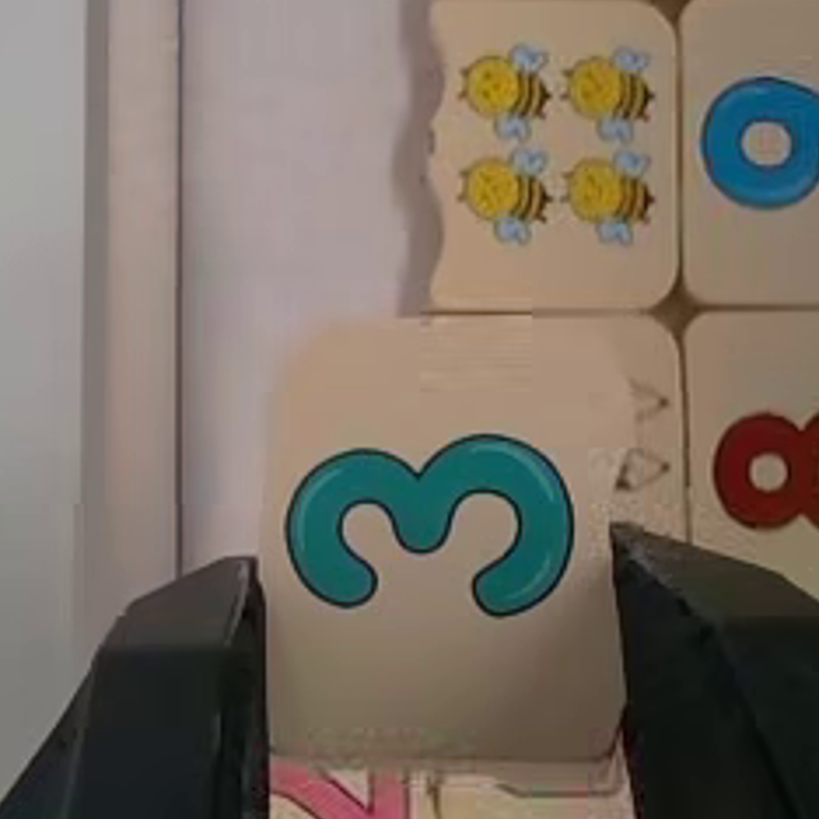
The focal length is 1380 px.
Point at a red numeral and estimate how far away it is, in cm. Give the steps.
Pixel: (754, 439)
Edges: (810, 421), (810, 523)
Size in the image = 523 − 421 = 102 px
Physical size ≈ 1.1 cm
Depth = focal length × physical size / size in the image = 1380 × 1.1 / 102 = 14.9 cm
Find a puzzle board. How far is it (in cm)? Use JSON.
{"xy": [295, 218], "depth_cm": 15.7}
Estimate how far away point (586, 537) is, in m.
0.099
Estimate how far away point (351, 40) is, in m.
0.159
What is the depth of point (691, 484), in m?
0.154
